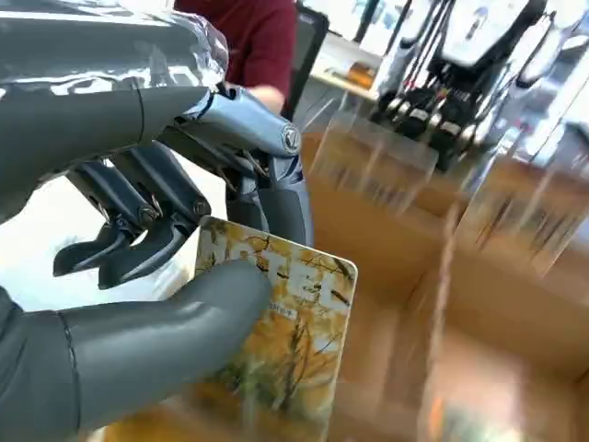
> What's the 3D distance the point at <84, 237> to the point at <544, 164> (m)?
0.301 meters
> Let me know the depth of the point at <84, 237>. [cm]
26.8 centimeters
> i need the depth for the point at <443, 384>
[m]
0.229 meters
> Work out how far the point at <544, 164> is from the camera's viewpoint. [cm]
24.3 centimeters
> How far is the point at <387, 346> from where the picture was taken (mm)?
236 millimeters
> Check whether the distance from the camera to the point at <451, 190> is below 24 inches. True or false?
True
